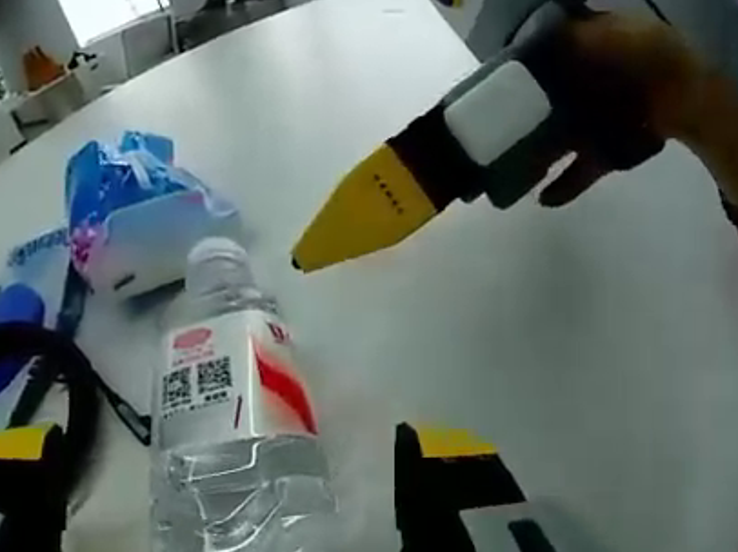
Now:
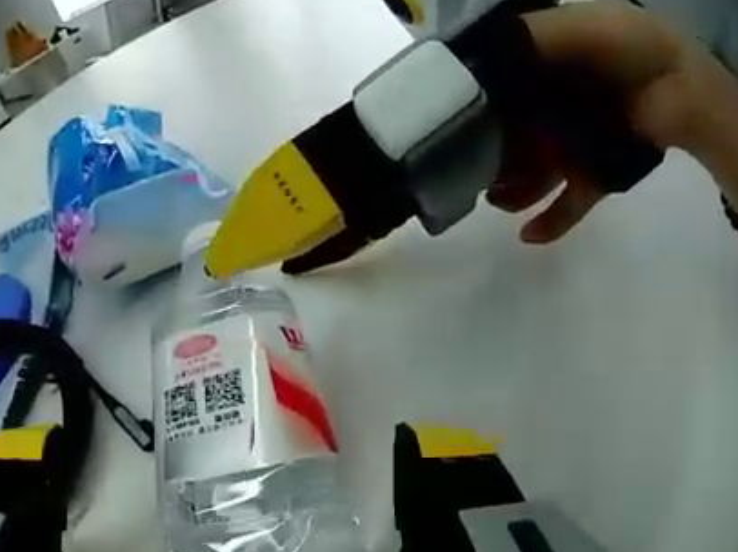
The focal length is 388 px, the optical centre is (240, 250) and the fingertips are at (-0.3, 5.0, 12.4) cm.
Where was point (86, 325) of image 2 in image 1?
[96, 330]
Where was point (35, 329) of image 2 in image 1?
[47, 333]
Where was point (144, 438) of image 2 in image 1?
[143, 431]
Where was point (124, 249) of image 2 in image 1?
[134, 261]
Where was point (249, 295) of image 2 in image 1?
[245, 295]
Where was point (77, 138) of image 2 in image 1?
[94, 160]
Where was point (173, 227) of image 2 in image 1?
[180, 242]
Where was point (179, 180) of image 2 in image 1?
[186, 200]
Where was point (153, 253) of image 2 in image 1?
[161, 265]
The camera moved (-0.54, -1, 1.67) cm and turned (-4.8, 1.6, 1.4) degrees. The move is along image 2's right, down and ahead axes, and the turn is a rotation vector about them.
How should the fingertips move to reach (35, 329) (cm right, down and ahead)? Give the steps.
Same point in image 1: (47, 333)
Lens distortion: large, but it mostly cancels out here
With the camera's turn undone = (47, 333) rotated by (4.8, -1.6, -1.4) degrees = (38, 305)
Shift in y = 305 - 329 = -24 px
Pixels from centre = 305 - 250 = 55 px
Depth = (focal length × move down - pixels from centre × move ahead) / shift = (388 × (-1) - 55 × 1.67) / (-24) = (-388 - 91.85) / (-24) = -479.85 / (-24) = 20.0 cm
Right of the camera ≈ -11.9 cm
Down from the camera ≈ 4.6 cm
Offset = (right, down, depth) - fingertips = (-11.9, 4.6, 20.0) - (-0.3, 5.0, 12.4) = (-11.6, -0.4, 7.6) cm
Between the fingers? no
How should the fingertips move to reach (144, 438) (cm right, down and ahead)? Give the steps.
Same point in image 1: (143, 431)
Lens distortion: large, but it mostly cancels out here
With the camera's turn undone = (143, 431) rotated by (4.8, -1.6, -1.4) degrees = (139, 396)
Shift in y = 396 - 438 = -42 px
Pixels from centre = 396 - 250 = 146 px
Depth = (focal length × move down - pixels from centre × move ahead) / shift = (388 × (-1) - 146 × 1.67) / (-42) = (-388 - 243.82) / (-42) = -631.82 / (-42) = 15.0 cm
Right of the camera ≈ -4.1 cm
Down from the camera ≈ 8.1 cm
Offset = (right, down, depth) - fingertips = (-4.1, 8.1, 15.0) - (-0.3, 5.0, 12.4) = (-3.8, 3.1, 2.6) cm
Between the fingers? no
